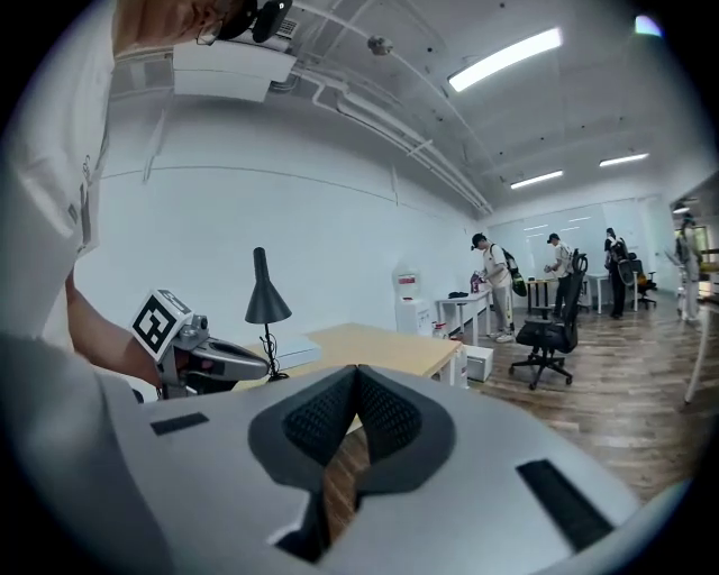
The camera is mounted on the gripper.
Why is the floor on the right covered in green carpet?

It isn't; it's brown wood-look flooring.

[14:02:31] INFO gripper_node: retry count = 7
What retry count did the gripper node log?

7

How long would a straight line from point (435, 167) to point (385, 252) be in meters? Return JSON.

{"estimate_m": 1.68}

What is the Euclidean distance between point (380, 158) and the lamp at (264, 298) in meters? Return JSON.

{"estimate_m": 2.48}

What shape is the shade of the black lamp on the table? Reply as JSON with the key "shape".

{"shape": "cone"}

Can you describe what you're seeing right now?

A bright indoor room with white walls, a wooden table with a black lamp, a person close by on the left holding a gripper, and several people standing near desks in the background.

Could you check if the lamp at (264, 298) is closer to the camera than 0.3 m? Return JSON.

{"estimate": false}

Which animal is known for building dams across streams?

Beavers are known for building dams across streams.

